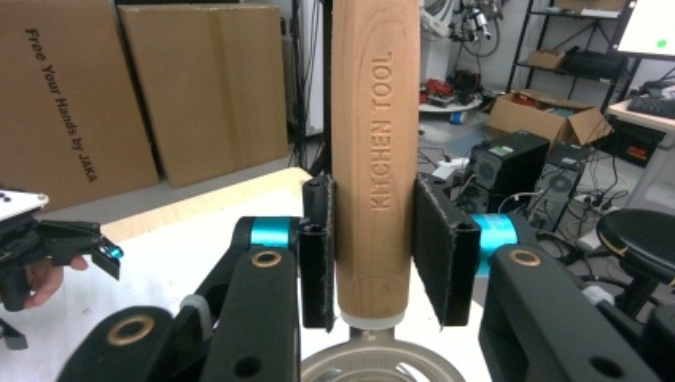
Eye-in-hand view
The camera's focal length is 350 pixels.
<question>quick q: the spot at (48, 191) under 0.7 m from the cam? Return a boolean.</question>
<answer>false</answer>
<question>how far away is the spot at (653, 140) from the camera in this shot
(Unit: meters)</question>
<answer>around 2.09 m</answer>
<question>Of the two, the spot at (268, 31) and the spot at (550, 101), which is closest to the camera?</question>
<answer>the spot at (268, 31)</answer>
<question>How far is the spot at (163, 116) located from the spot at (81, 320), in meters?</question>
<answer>around 1.53 m</answer>
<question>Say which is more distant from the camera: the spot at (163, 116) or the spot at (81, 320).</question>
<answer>the spot at (163, 116)</answer>
